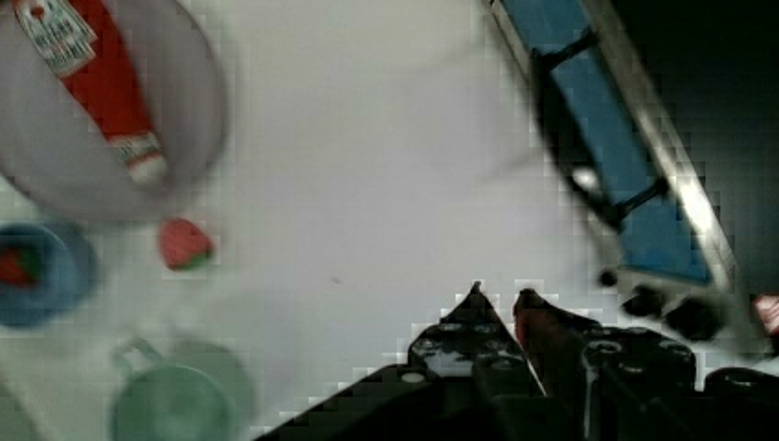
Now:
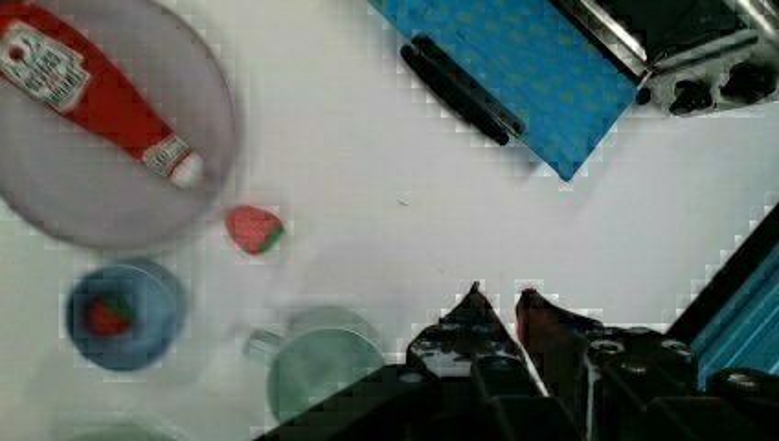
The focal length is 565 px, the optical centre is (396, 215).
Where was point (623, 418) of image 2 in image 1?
on the gripper
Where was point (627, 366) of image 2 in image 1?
on the gripper
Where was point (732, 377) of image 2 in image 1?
on the gripper
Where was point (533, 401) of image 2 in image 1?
on the gripper
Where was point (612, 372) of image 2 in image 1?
on the gripper
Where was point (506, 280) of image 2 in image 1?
[542, 212]
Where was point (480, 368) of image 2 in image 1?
on the gripper
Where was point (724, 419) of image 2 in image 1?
on the gripper
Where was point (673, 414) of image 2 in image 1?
on the gripper
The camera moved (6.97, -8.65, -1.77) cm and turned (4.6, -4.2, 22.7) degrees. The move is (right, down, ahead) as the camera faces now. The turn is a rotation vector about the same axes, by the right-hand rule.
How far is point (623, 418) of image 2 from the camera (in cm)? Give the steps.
Match in image 1: it moves with the camera, so can't triangulate
Estimated depth ≈ 11.8 cm
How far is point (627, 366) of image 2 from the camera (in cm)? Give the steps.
Match in image 1: it moves with the camera, so can't triangulate
Estimated depth ≈ 11.9 cm
